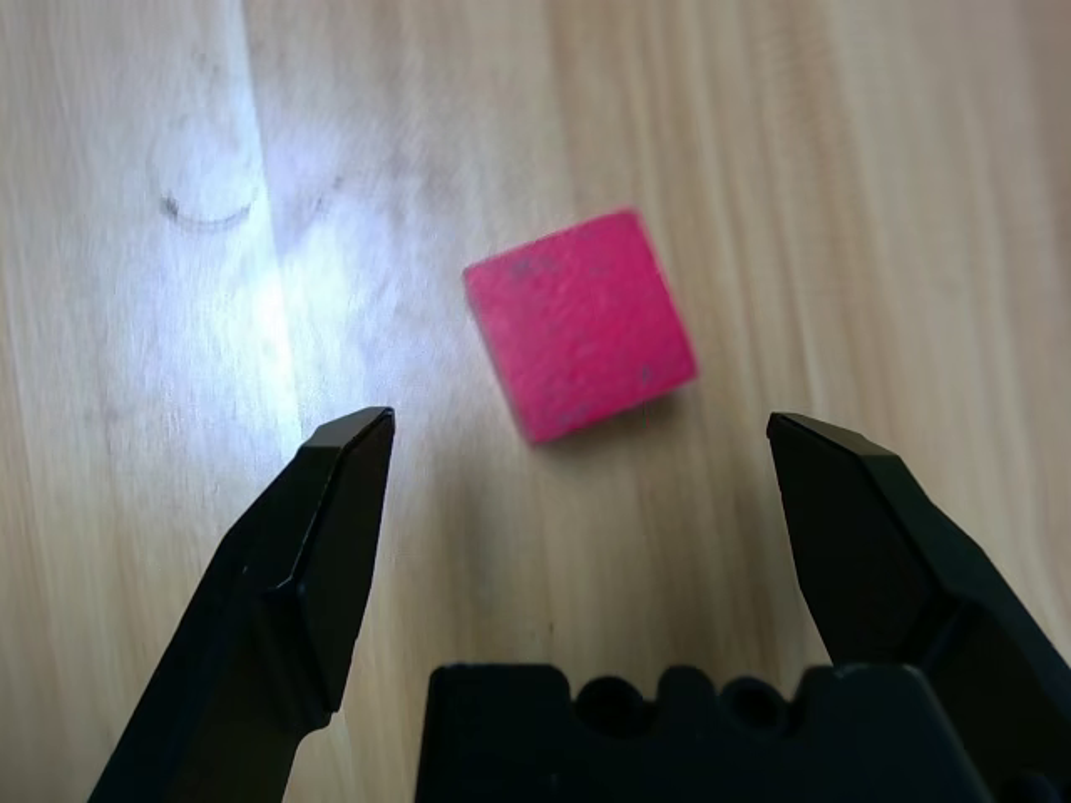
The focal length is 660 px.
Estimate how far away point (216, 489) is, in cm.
17.4
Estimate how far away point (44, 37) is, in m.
0.18
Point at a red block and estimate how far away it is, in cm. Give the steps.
Pixel: (581, 327)
Opposite edges: (545, 238), (615, 412)
Size in pixels = sqrt((615 - 545)**2 + (412 - 238)**2) = 188 px
Physical size ~ 4.2 cm
Distance from the camera = focal length * physical size / size in pixels = 660 * 4.2 / 188 = 14.7 cm
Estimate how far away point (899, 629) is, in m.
0.09
